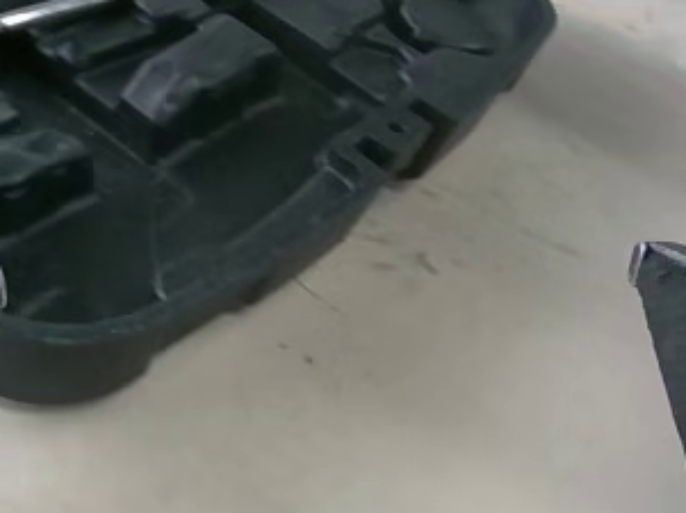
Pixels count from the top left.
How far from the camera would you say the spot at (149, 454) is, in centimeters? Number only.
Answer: 16.8
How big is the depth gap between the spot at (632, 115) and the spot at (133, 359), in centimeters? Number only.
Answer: 16.2
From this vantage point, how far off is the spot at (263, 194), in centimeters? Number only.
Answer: 21.9
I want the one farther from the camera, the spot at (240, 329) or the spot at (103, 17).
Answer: spot at (103, 17)
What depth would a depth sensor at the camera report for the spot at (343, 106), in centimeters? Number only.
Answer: 26.1
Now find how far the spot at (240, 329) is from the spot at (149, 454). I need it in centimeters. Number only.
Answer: 3.9
